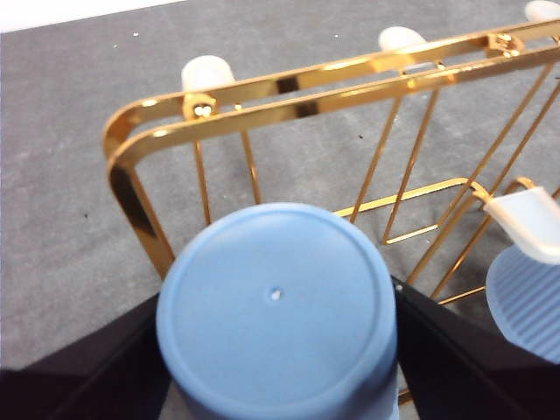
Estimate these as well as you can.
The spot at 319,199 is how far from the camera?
0.309 metres

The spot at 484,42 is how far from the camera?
0.129 metres

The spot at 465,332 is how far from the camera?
0.093 metres

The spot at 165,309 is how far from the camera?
0.094 metres

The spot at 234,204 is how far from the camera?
0.304 metres

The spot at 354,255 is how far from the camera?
0.100 metres

